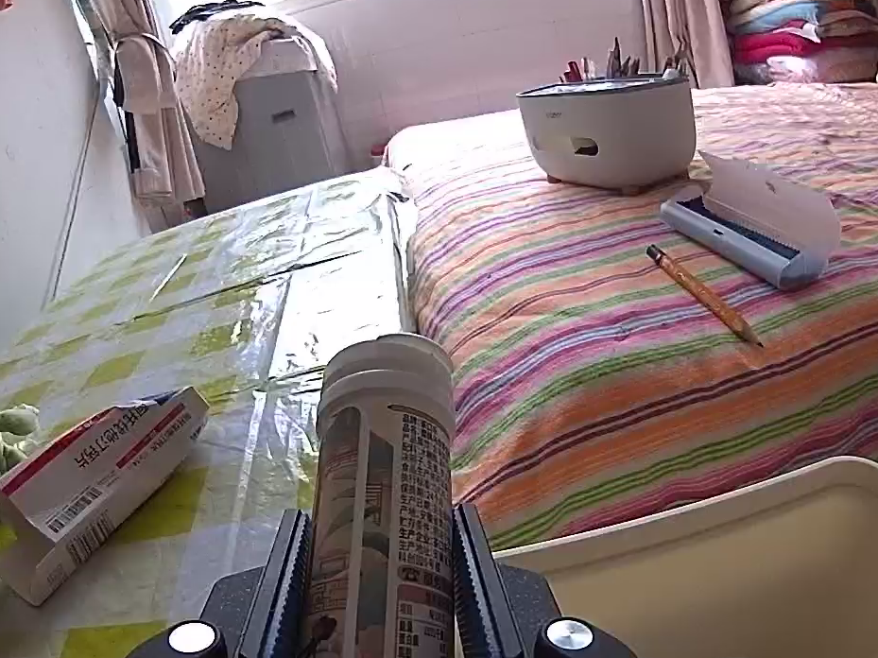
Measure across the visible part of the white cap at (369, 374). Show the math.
Physical span ≈ 2.8 cm
Endpoints: (325, 368), (451, 386)
Span in the image = √((451 − 325)² + (386 − 368)²) = 127 px
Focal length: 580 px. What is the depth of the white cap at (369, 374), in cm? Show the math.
Distance = focal length × physical span ÷ span in the image = 580 × 2.8 ÷ 127 = 12.8 cm
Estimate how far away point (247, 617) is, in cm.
8.5
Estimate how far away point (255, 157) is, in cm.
201.6
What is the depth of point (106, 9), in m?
1.356
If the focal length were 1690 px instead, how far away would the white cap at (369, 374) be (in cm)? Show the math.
Distance = focal length × physical span ÷ span in the image = 1690 × 2.8 ÷ 127 = 37.3 cm
